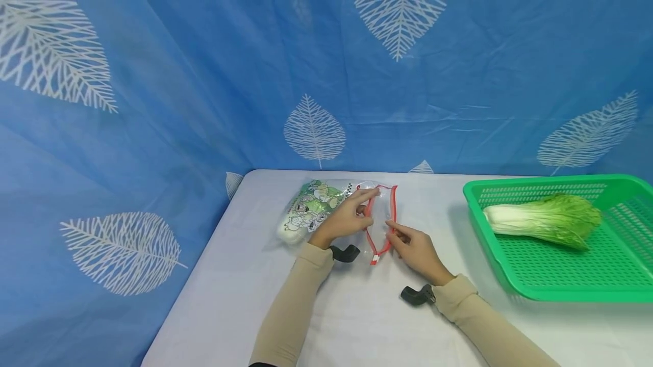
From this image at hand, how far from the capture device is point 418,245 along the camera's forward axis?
1.565 feet

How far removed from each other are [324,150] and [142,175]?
425mm

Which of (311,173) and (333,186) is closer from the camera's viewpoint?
(333,186)

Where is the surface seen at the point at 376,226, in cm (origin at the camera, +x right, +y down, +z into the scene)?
(13.1, 12.1, 60.2)

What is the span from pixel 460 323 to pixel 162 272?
0.56 m

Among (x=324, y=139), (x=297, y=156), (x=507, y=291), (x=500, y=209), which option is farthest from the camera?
(x=297, y=156)

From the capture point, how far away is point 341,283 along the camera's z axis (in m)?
0.51

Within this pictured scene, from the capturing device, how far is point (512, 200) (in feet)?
1.78

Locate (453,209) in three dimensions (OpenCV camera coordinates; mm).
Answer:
(327, 72, 607)

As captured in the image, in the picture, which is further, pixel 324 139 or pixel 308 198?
pixel 324 139

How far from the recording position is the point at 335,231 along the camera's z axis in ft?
1.49

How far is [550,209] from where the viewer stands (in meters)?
0.49

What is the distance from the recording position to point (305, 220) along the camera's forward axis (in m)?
0.55

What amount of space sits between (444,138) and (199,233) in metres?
0.67

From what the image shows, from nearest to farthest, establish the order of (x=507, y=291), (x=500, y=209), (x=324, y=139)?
(x=507, y=291), (x=500, y=209), (x=324, y=139)

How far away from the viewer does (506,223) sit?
492 millimetres

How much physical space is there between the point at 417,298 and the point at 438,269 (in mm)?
75

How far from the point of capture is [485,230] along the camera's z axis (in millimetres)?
446

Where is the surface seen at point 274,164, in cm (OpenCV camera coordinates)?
(-15.5, -6.7, 75.1)

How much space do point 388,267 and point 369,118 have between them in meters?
0.39

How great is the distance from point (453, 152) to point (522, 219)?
236mm

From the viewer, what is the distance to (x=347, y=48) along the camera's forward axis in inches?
18.22

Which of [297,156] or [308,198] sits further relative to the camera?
[297,156]
